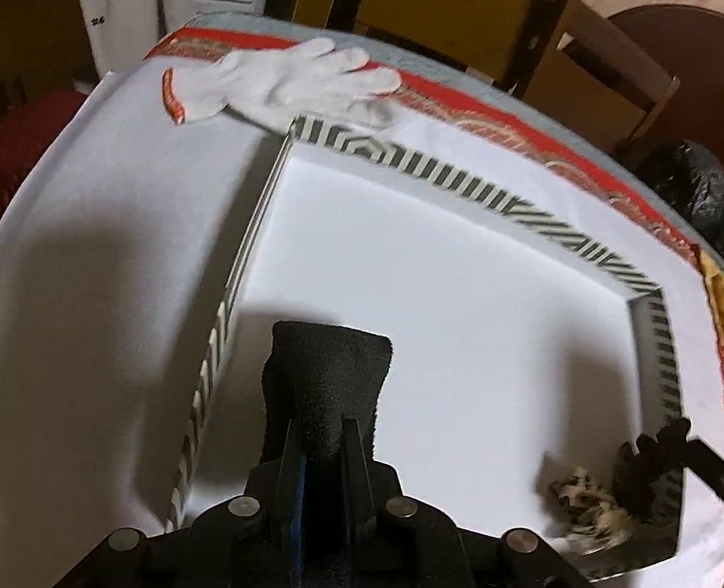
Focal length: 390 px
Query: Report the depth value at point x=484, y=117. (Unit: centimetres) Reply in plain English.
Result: The photo places point x=484, y=117 at a depth of 35.4 cm.
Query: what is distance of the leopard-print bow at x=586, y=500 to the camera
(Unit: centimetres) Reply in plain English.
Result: In this image, the depth of the leopard-print bow at x=586, y=500 is roughly 17.3 cm.
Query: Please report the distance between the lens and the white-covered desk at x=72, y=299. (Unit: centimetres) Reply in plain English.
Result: The photo places the white-covered desk at x=72, y=299 at a depth of 15.5 cm.
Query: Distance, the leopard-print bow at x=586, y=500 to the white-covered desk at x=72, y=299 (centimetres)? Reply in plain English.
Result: The direct distance between the leopard-print bow at x=586, y=500 and the white-covered desk at x=72, y=299 works out to 29.8 cm.
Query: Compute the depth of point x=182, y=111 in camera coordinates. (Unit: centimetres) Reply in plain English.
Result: The estimated depth of point x=182, y=111 from the camera is 22.3 cm.
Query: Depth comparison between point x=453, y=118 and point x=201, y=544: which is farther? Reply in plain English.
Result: Comparing point x=201, y=544 and point x=453, y=118, the more distant object is point x=453, y=118.
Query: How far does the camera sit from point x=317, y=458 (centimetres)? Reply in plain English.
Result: The distance from the camera to point x=317, y=458 is 10.3 cm.
